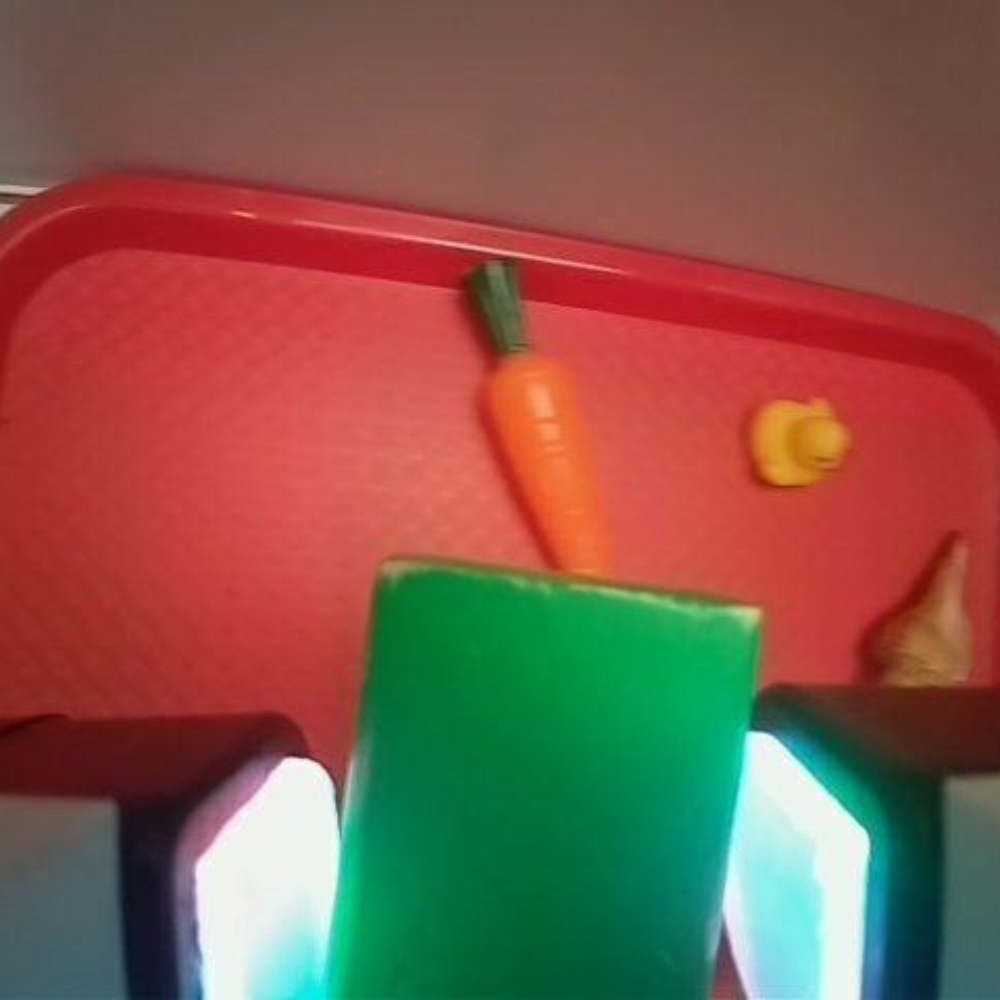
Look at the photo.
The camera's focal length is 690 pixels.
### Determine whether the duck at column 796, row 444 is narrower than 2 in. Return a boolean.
True

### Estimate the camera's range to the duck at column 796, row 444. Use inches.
Looks like 10.0 in.

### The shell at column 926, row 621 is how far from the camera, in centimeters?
25.9 cm.

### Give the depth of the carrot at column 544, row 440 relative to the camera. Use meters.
0.230 m or so.

